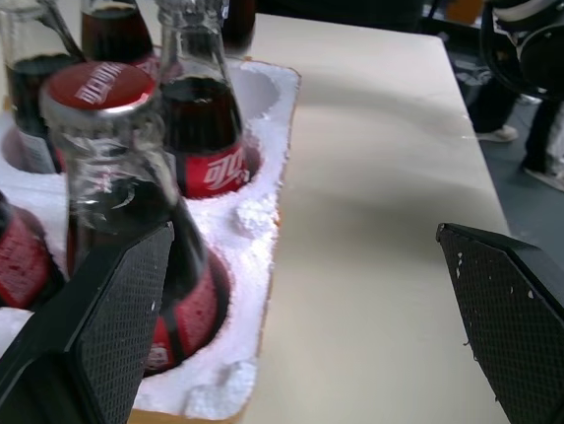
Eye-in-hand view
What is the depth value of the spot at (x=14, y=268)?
Approximately 15 centimetres.

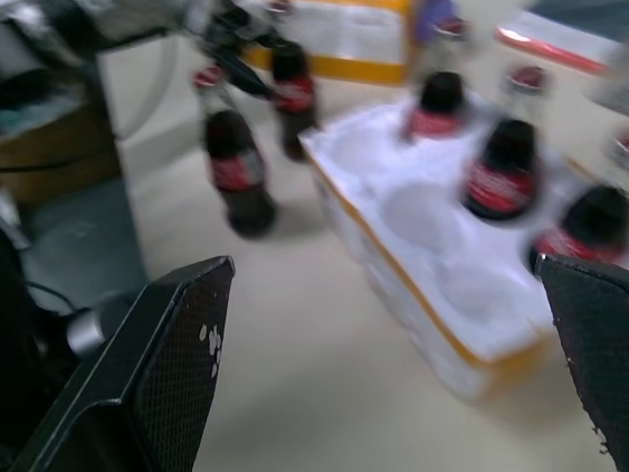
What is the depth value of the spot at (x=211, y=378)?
Approximately 8 centimetres.

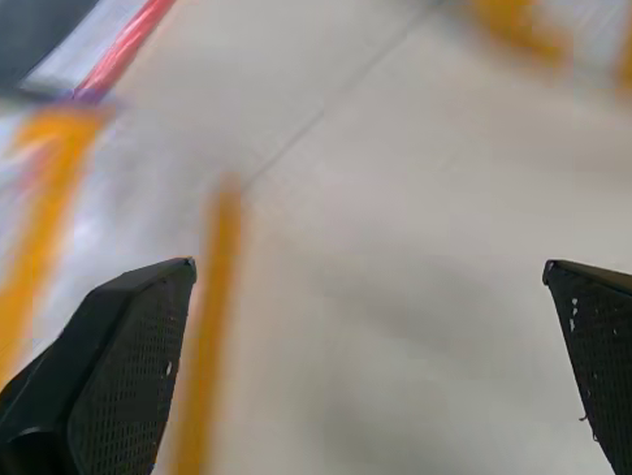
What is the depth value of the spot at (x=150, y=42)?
Approximately 41 centimetres.

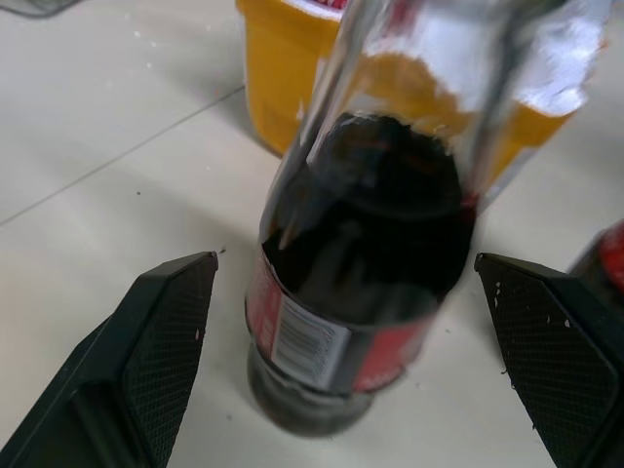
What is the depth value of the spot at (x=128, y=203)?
Approximately 22 centimetres.

